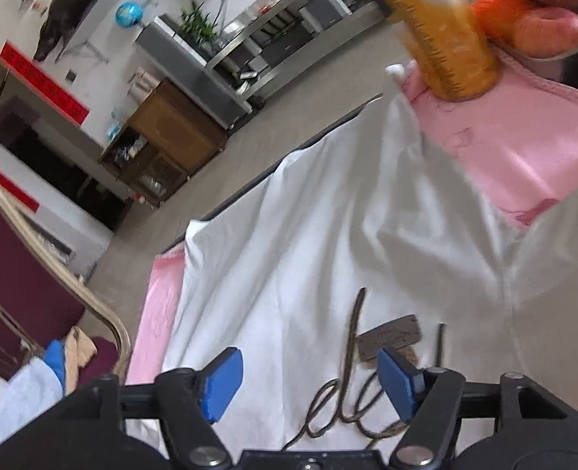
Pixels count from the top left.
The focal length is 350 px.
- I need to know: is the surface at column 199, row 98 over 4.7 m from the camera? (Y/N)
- N
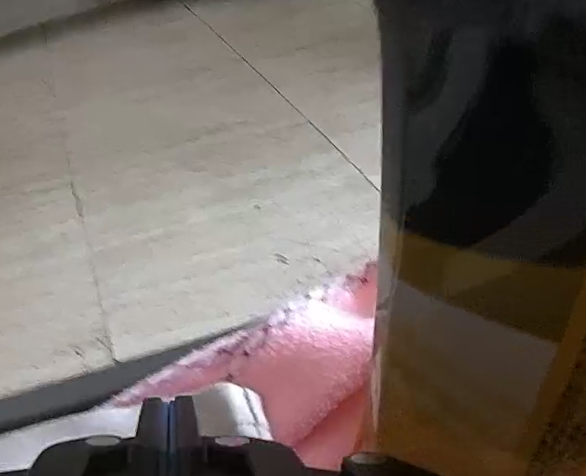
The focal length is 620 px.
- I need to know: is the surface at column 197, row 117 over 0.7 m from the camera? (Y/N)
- Y
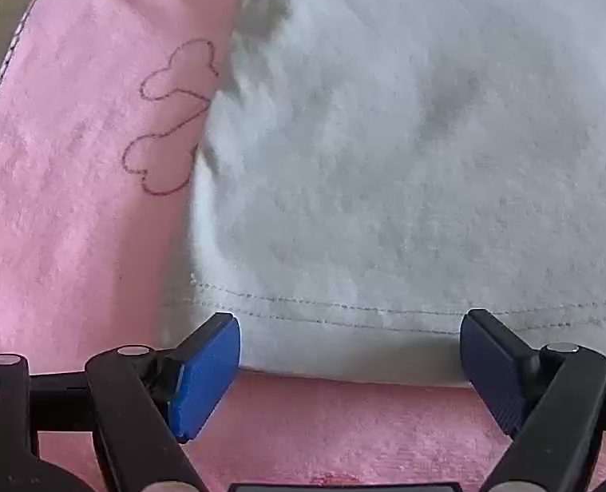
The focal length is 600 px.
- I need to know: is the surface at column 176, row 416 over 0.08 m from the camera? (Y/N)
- Y
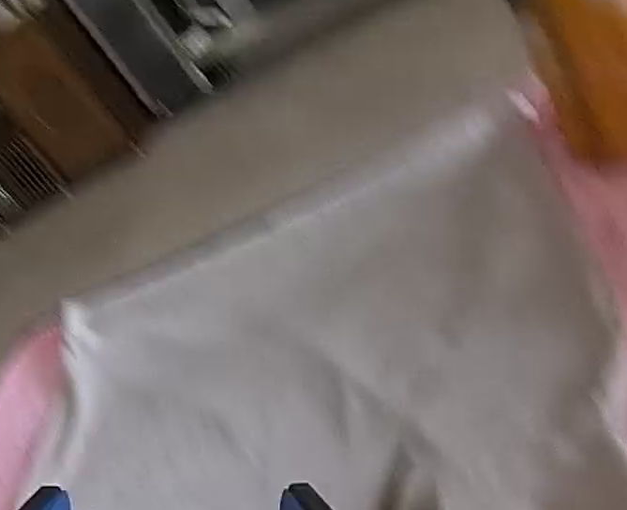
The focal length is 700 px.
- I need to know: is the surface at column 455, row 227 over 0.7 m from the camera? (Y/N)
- N
